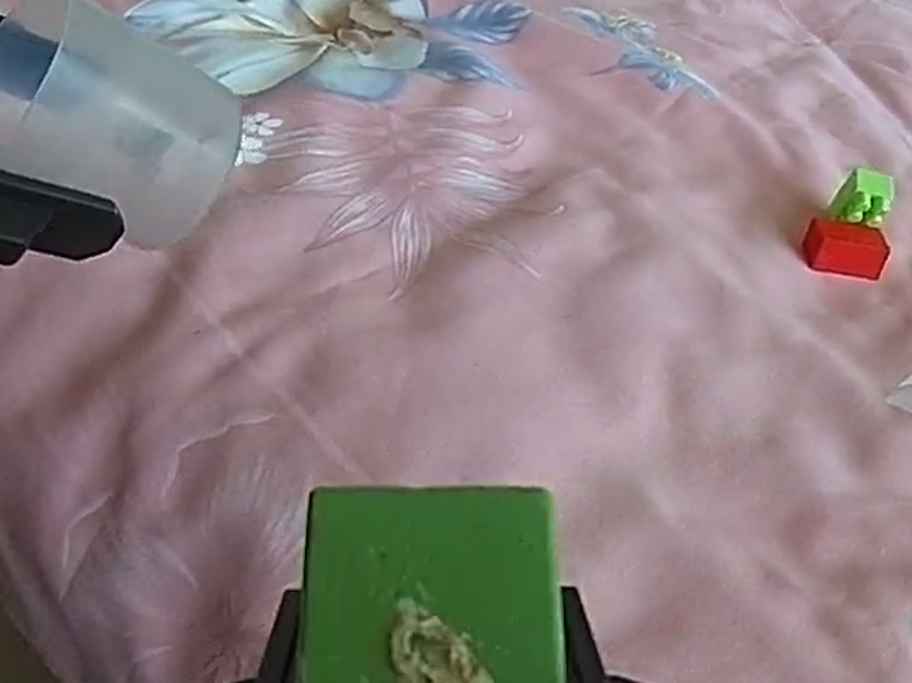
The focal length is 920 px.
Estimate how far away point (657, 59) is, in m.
0.523
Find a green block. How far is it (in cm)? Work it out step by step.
Location: (428, 632)
Opposite edges: (301, 632), (562, 632)
Span in pixels = 562 - 301 = 261 px
Real span ≈ 2.8 cm
Distance from the camera = focal length * real span / span in pixels = 920 * 2.8 / 261 = 9.9 cm
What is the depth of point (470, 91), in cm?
46.8
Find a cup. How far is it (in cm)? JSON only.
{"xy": [93, 123], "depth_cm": 17.7}
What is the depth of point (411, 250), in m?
0.368
